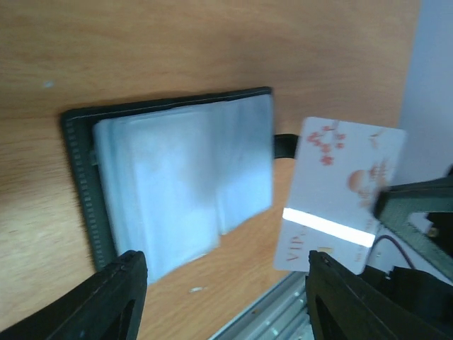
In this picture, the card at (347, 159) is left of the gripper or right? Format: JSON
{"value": "right"}
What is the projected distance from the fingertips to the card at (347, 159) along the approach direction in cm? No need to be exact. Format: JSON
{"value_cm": 5}
